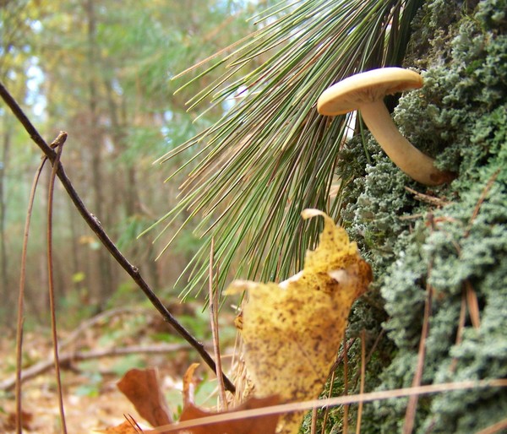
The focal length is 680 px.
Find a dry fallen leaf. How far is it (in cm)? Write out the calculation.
Position in the image: (302, 319)
Edges: (280, 431), (342, 228)
Size in pixels = √((342 − 280)² + (431 − 228)²) = 212 px
True size ≈ 5.6 cm
Distance from the camera = focal length × true size / size in pixels = 680 × 5.6 / 212 = 18.0 cm
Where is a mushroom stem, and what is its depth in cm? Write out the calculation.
Position in the image: (400, 146)
Edges: (361, 105), (437, 184)
Size in pixels = √((437 − 361)² + (184 − 105)²) = 110 px
True size ≈ 3.2 cm
Distance from the camera = focal length × true size / size in pixels = 680 × 3.2 / 110 = 19.8 cm
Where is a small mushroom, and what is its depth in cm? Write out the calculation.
Position in the image: (381, 118)
Edges: (349, 78), (438, 184)
Size in pixels = √((438 − 349)² + (184 − 78)²) = 138 px
True size ≈ 4.0 cm
Distance from the camera = focal length × true size / size in pixels = 680 × 4.0 / 138 = 19.7 cm
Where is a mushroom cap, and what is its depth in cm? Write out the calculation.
Position in the image: (366, 89)
Edges: (317, 105), (417, 73)
Size in pixels = √((417 − 317)² + (105 − 73)²) = 105 px
True size ≈ 2.9 cm
Distance from the camera = focal length × true size / size in pixels = 680 × 2.9 / 105 = 18.8 cm
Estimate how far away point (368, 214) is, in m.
0.207
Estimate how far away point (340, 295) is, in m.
0.183
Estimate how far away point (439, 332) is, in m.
0.167
